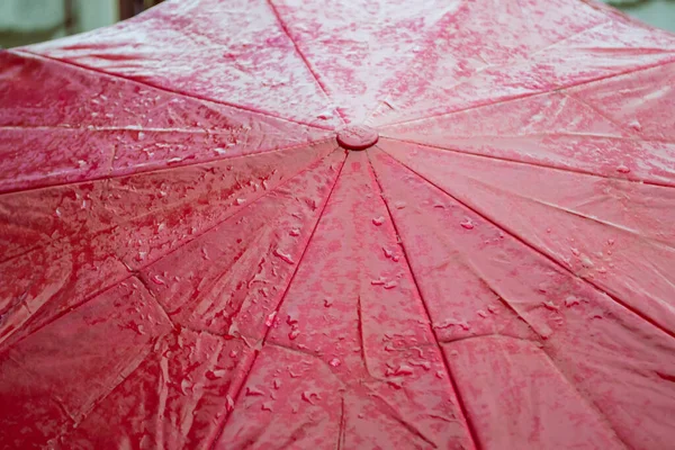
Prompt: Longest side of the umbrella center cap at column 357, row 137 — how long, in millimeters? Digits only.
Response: 35

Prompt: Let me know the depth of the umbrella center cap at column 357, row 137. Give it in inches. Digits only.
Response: 36.6

